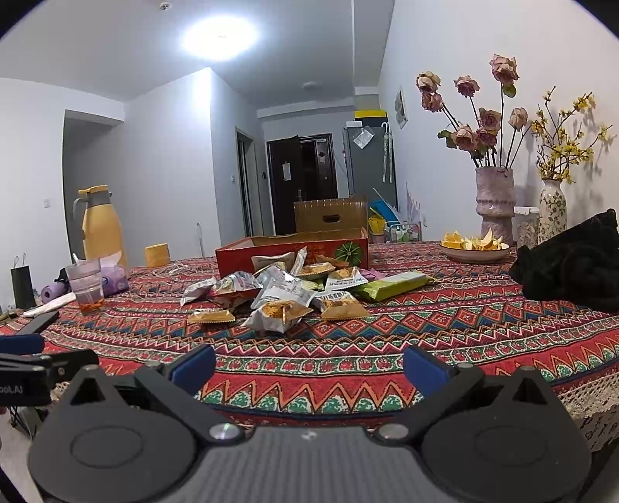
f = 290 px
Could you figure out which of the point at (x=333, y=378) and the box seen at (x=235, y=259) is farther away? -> box seen at (x=235, y=259)
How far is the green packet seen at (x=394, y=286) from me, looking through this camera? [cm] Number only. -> 41.1
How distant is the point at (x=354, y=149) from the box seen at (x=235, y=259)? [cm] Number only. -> 294.1
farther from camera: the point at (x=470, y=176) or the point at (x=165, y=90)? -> point at (x=165, y=90)
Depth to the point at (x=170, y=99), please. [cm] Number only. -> 265.5
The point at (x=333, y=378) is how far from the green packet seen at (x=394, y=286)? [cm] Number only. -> 21.8
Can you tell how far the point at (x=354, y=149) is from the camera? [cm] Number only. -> 306.5
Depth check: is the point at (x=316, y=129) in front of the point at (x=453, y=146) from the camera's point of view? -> No.
